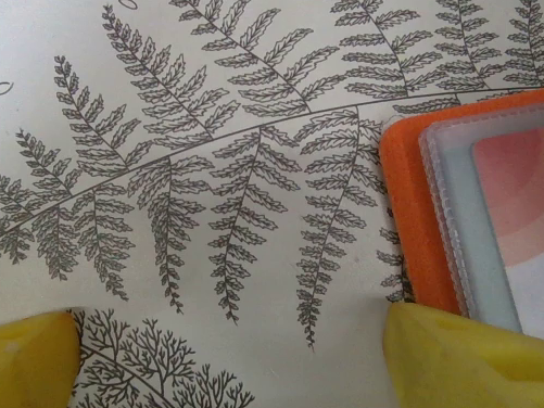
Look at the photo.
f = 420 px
Query: Along the hand's up/down axis, how far is the pink card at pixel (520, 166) from the gripper's pointing line (centimetres)?
Result: 3 up
Query: Compute the lateral displacement of the pink card from the center of the fingertips. (in centimetres)
Result: 6 right
